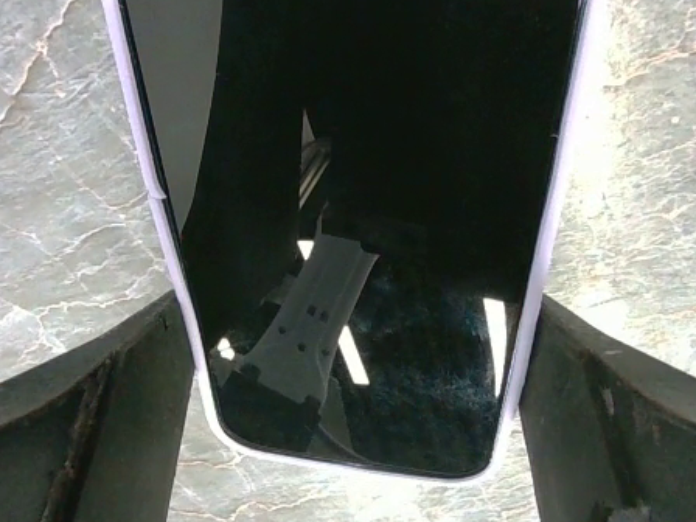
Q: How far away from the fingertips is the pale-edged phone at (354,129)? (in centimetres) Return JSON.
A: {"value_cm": 5.2}
